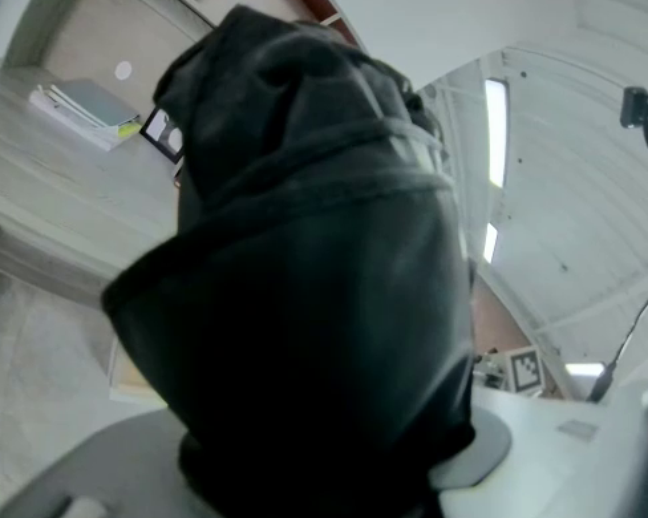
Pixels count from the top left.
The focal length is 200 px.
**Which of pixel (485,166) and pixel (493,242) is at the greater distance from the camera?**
pixel (493,242)

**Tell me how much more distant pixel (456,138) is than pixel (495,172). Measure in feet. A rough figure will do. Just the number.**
2

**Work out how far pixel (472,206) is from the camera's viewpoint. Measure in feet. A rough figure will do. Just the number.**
11

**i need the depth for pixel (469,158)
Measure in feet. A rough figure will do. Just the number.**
8

